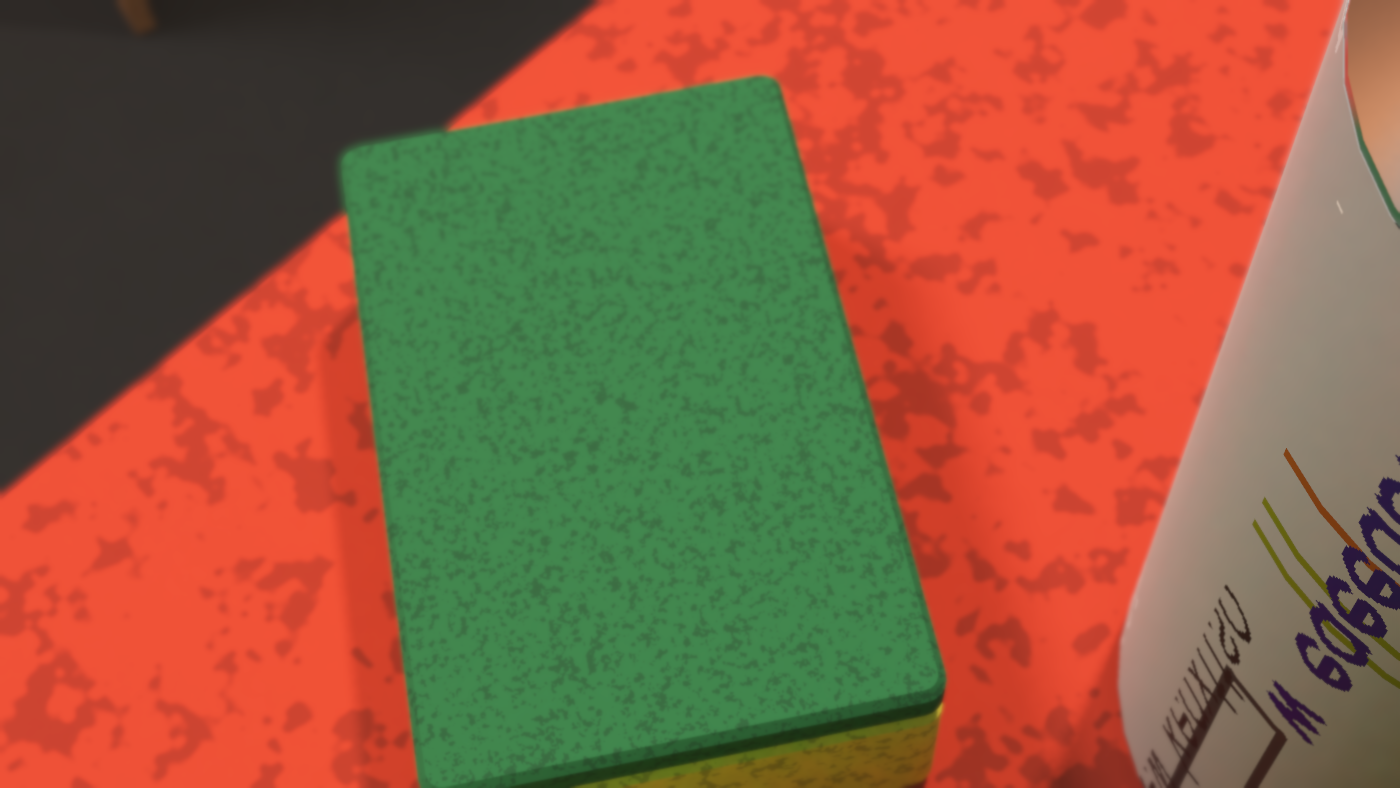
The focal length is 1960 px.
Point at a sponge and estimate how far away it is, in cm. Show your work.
Location: (633, 457)
Edges: (381, 487), (876, 424)
Span in the image = √((876 − 381)² + (487 − 424)²) = 499 px
Actual span ≈ 5.8 cm
Depth = focal length × actual span ÷ span in the image = 1960 × 5.8 ÷ 499 = 22.8 cm
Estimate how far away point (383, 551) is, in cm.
25.4
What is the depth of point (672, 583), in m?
0.218
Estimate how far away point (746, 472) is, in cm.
22.4
